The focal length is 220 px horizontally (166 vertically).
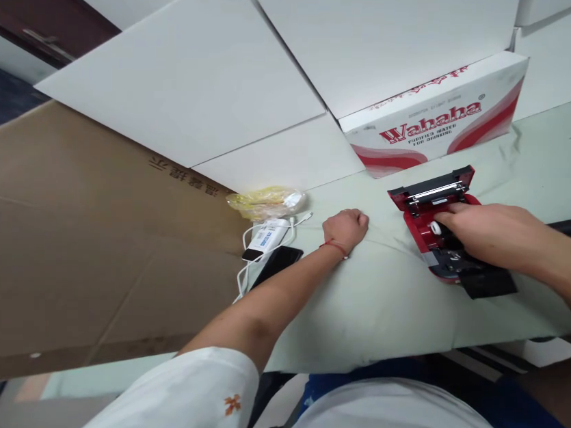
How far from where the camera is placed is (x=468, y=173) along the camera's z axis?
0.228 m

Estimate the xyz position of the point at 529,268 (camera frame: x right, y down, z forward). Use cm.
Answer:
(19.9, 6.3, 13.0)

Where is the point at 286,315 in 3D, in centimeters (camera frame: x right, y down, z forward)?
(0.4, 17.5, 30.6)

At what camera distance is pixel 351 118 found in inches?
15.57

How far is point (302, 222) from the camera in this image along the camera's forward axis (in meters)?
0.568

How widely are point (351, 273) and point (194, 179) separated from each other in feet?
1.470

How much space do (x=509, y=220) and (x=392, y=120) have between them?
310 mm

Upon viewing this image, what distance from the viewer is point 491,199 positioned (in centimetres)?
30.0

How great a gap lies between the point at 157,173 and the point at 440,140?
582 millimetres

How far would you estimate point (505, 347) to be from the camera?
520 millimetres

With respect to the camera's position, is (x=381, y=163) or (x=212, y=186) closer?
(x=381, y=163)

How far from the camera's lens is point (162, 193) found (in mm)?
515

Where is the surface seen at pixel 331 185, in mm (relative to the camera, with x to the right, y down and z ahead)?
(120, -103, 580)

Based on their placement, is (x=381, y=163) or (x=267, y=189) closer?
(x=381, y=163)

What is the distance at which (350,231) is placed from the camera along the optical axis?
42.2cm

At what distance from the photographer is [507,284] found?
0.192 meters

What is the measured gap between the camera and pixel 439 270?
0.236m

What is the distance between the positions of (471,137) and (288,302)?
0.546 meters

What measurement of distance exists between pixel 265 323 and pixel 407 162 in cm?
47.4

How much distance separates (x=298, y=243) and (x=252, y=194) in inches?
8.36
